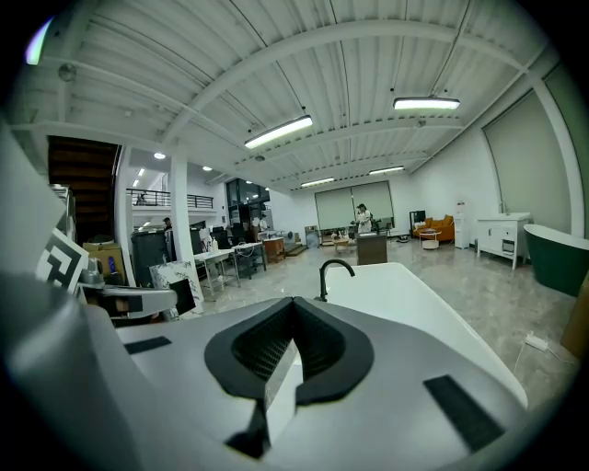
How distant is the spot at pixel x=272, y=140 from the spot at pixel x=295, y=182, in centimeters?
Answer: 259.3 centimeters
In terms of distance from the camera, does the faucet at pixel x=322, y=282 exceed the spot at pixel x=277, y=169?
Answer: no
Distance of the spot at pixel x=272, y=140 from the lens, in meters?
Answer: 2.627 meters
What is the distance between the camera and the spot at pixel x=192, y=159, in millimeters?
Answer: 2224 millimeters
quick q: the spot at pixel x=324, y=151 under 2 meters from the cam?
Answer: no
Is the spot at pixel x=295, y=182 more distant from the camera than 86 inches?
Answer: yes
